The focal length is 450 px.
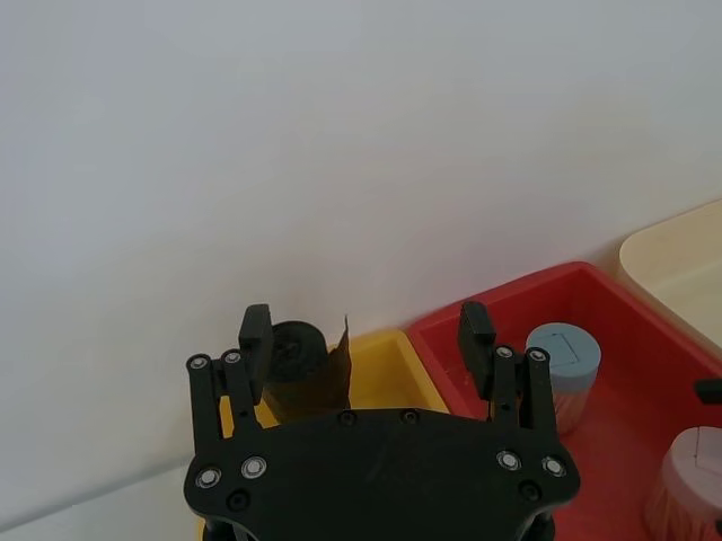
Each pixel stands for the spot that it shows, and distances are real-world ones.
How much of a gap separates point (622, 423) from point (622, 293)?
11.2 cm

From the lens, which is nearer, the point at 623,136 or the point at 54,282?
the point at 54,282

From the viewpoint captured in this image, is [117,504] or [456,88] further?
[117,504]

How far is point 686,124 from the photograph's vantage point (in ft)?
1.305

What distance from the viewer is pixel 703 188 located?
0.458 meters

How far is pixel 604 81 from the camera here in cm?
33.7

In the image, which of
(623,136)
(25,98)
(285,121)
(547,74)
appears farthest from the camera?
(623,136)

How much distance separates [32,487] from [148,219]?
249mm

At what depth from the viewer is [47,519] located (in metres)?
0.354

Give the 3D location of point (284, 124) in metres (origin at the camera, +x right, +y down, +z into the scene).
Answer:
(-0.044, -0.087, 0.261)

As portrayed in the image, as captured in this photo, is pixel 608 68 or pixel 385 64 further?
pixel 608 68

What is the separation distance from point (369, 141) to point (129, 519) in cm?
34.8

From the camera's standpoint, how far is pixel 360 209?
12.22 inches

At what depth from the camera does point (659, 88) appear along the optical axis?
0.363m

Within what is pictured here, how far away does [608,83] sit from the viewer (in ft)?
1.114

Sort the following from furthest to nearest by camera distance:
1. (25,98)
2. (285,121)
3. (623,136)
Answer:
(623,136) > (285,121) > (25,98)

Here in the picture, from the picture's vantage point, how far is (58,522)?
13.84 inches

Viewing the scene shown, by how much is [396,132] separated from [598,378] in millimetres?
291

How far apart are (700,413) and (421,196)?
274 millimetres

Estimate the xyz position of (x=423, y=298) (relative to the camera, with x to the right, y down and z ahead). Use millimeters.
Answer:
(55, 22, 381)

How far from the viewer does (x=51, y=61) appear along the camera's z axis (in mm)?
205

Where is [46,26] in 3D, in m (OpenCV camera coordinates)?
(-0.141, -0.111, 0.198)

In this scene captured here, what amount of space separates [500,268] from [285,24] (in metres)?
0.265
